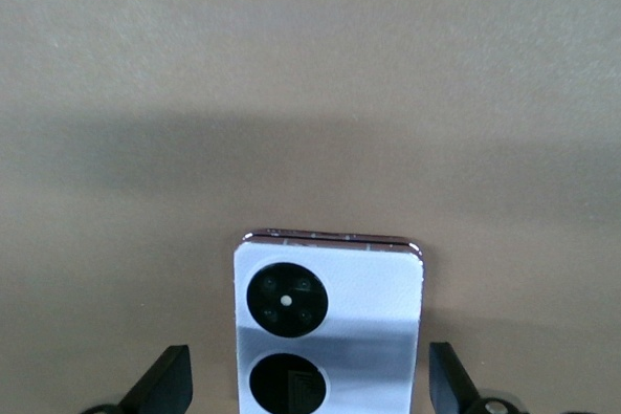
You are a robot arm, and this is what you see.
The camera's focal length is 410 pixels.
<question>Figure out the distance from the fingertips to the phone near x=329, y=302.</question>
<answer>Something like 28 mm.</answer>
